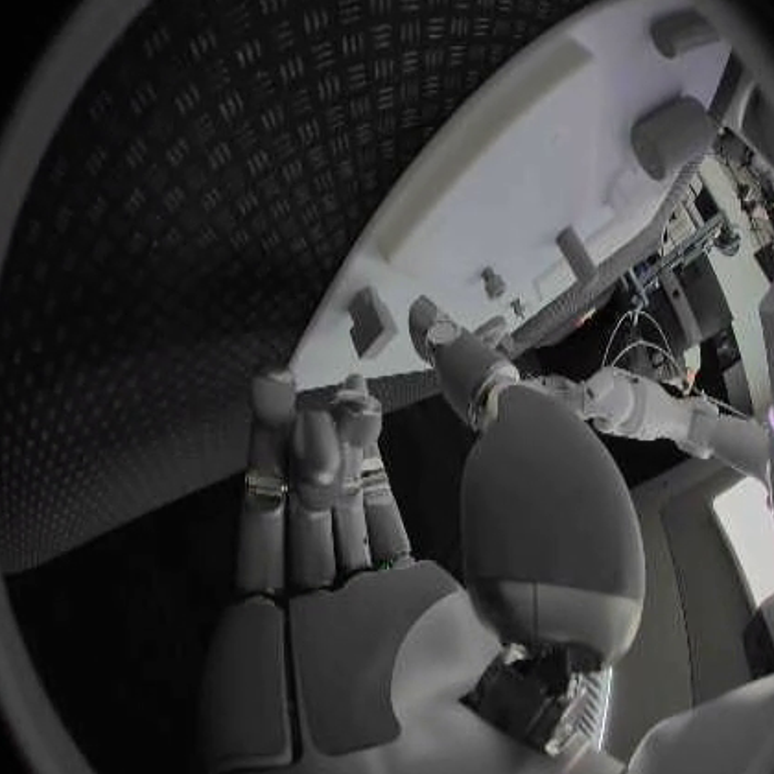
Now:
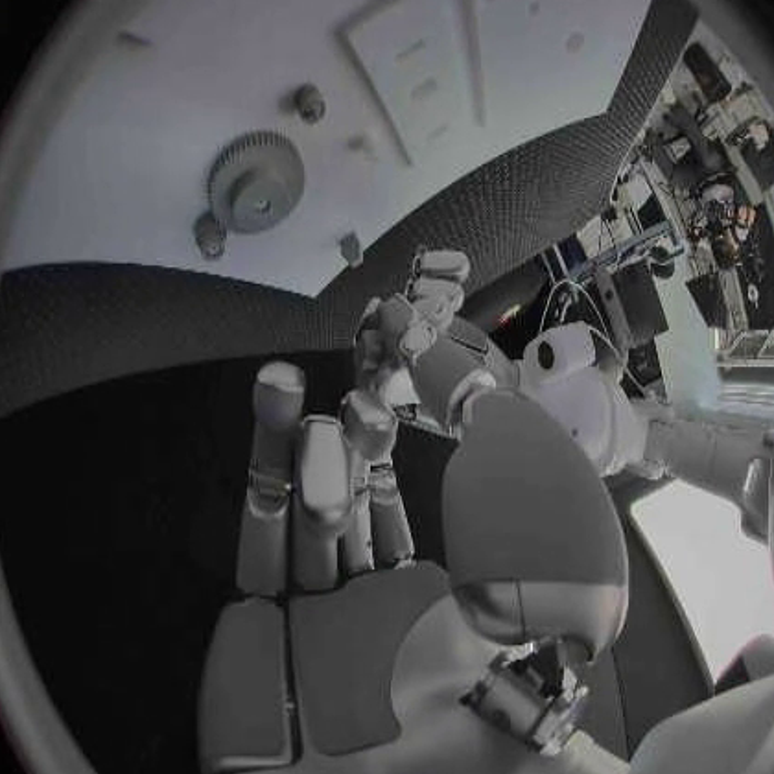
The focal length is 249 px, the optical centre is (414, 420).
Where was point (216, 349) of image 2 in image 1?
[415, 398]
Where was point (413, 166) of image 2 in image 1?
[543, 300]
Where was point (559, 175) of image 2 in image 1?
[621, 257]
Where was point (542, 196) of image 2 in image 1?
[610, 268]
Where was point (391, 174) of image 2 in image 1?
[533, 306]
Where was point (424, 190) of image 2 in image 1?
[545, 303]
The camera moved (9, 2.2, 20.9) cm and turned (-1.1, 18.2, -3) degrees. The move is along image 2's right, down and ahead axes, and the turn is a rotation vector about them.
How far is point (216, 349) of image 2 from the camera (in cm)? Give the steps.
In image 1: (415, 398)
Lens distortion: too large to triangulate
Estimated depth ≈ 23.2 cm
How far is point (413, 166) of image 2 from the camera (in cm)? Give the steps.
In image 1: (543, 300)
Lens distortion: too large to triangulate
Estimated depth ≈ 16.4 cm
